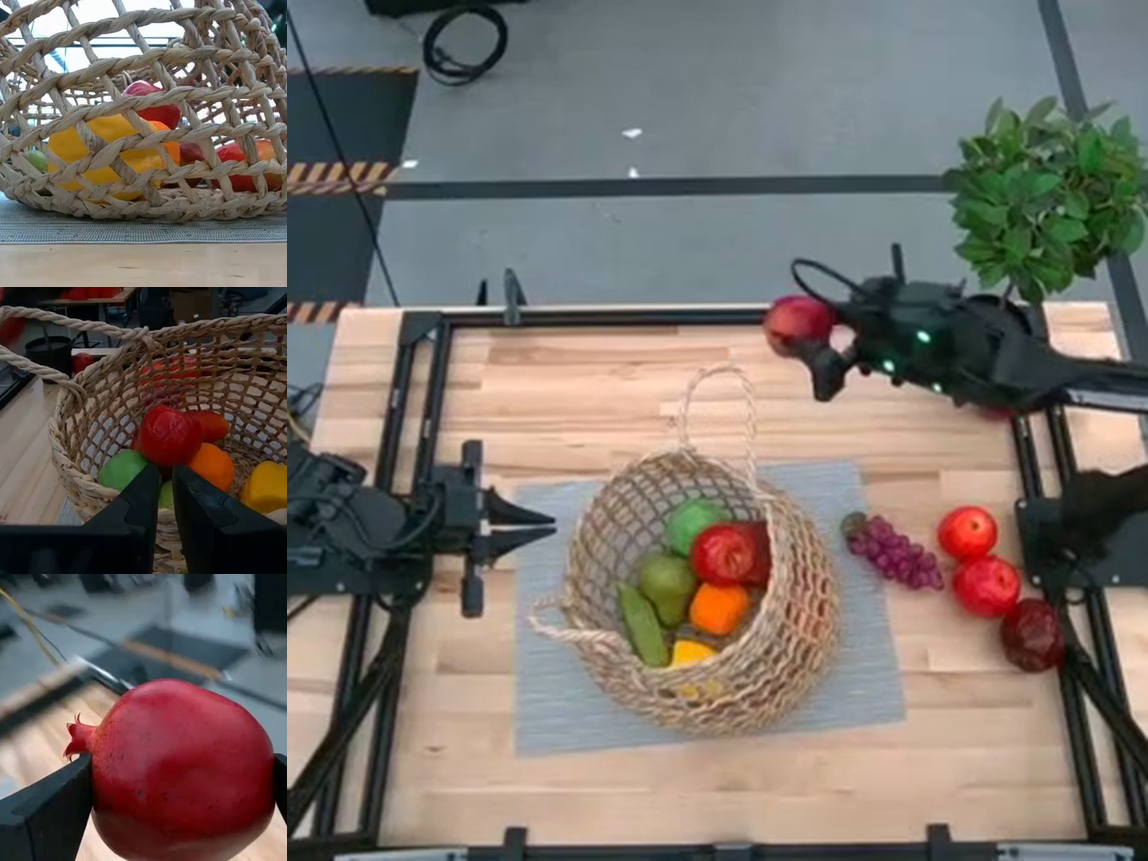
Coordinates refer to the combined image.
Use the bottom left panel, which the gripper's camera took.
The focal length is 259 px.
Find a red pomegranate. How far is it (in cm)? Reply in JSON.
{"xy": [179, 769], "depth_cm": 8.3}
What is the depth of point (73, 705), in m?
0.603
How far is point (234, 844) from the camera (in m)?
0.088
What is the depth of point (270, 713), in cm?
163.6
